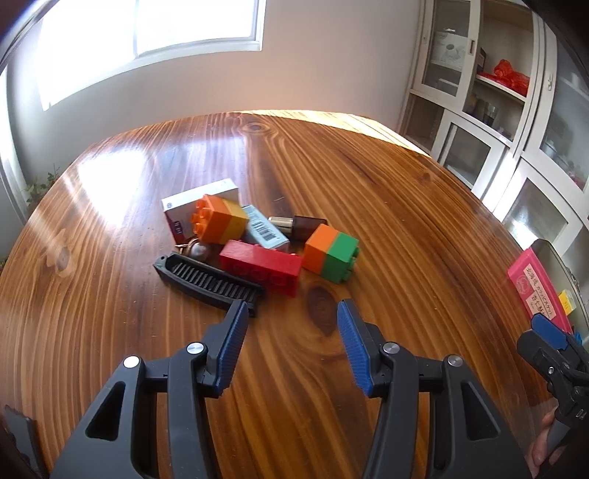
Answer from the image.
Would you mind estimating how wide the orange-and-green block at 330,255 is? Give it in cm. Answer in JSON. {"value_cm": 4.4}
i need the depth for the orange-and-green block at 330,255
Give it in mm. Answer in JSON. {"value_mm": 182}
